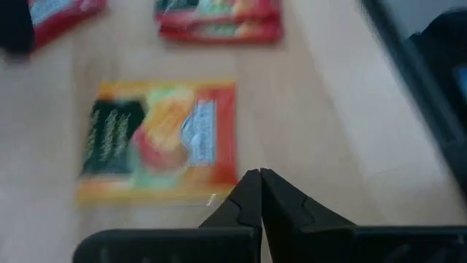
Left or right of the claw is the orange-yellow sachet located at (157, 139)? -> Left.
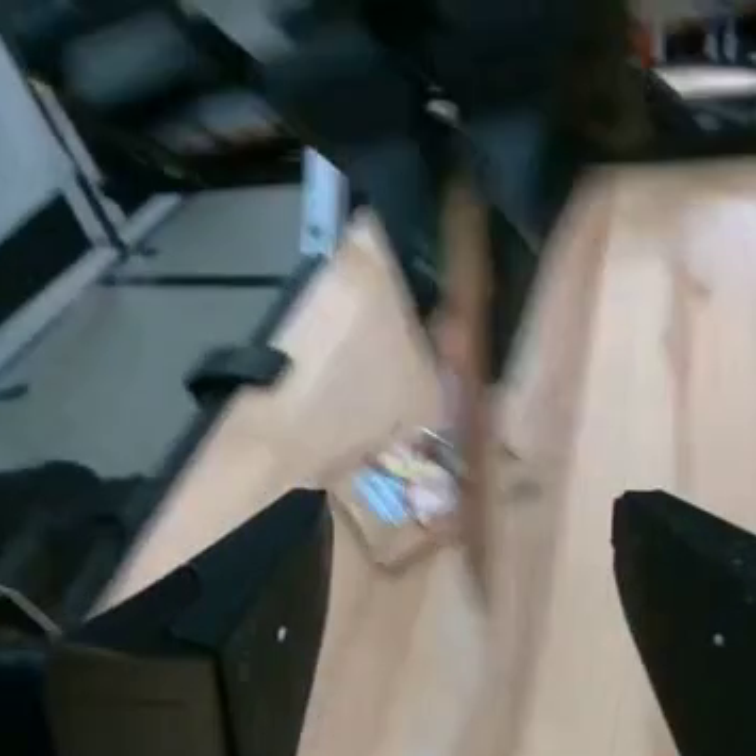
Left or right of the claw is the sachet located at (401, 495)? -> Left.
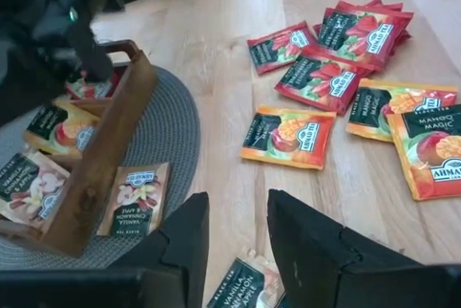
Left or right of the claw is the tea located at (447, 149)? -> Right.
